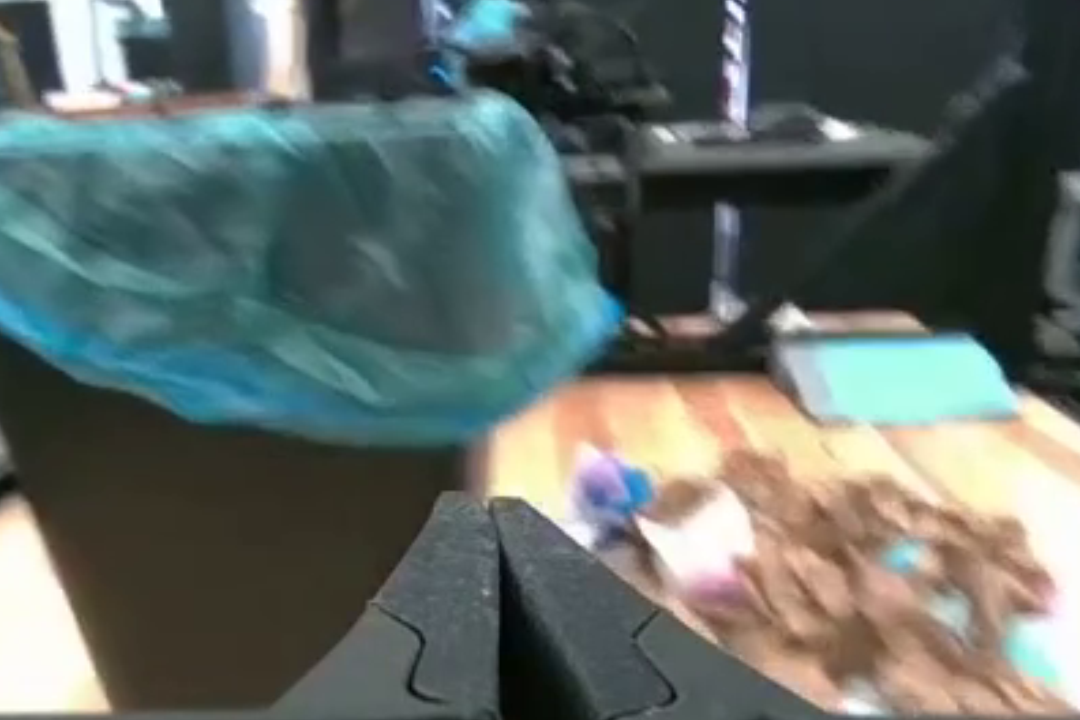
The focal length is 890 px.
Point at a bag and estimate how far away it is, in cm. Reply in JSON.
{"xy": [306, 268], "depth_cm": 24.1}
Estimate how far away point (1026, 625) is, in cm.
37.9
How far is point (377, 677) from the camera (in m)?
0.063
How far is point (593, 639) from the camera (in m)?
0.070
